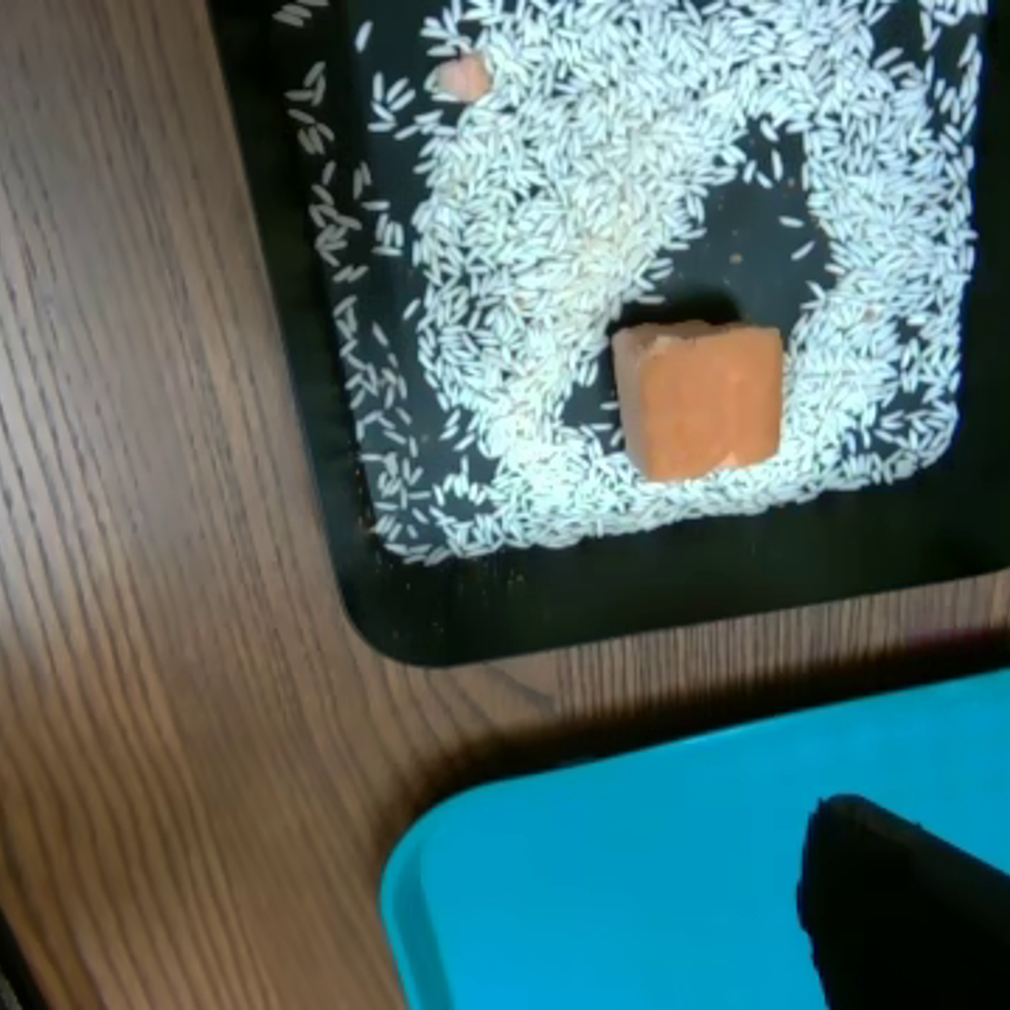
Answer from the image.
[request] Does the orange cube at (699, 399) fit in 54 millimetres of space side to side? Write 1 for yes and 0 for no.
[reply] 1
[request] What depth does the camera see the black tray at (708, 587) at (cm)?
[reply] The black tray at (708, 587) sits about 26.1 centimetres away.
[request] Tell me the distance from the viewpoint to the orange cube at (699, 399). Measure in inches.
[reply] Estimated at 8.9 inches.
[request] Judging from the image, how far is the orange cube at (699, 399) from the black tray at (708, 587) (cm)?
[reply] Somewhere around 6.3 centimetres.
